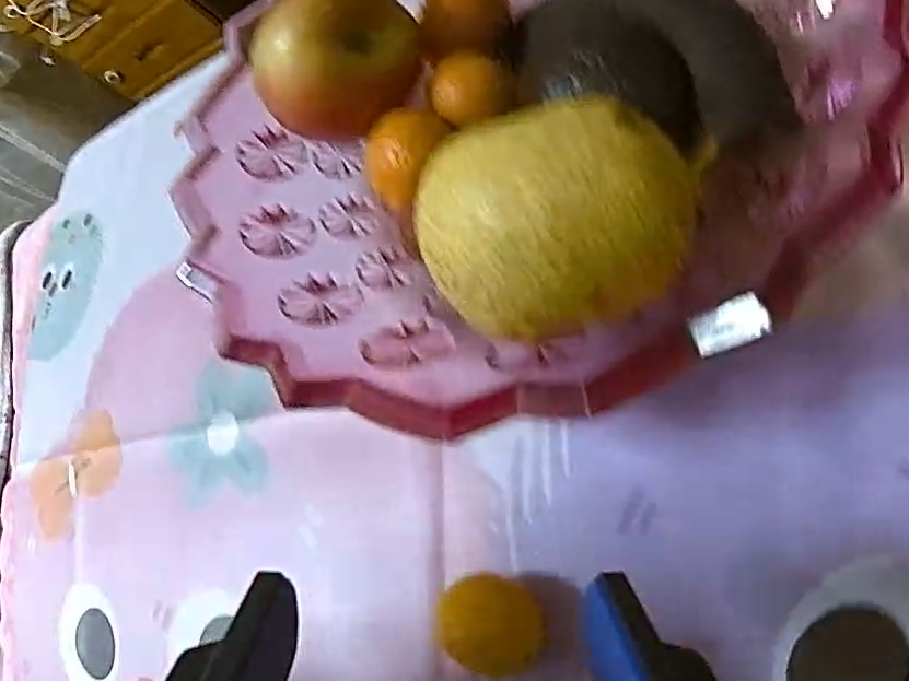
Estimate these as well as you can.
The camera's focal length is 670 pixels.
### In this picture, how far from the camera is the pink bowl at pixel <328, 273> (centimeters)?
23.5 cm, roughly.

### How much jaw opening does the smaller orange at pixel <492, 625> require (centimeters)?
Approximately 3.5 cm.

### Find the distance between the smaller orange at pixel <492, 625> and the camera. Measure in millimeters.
Depth: 190 mm.

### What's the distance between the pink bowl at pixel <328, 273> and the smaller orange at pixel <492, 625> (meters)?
It comes to 0.134 m.

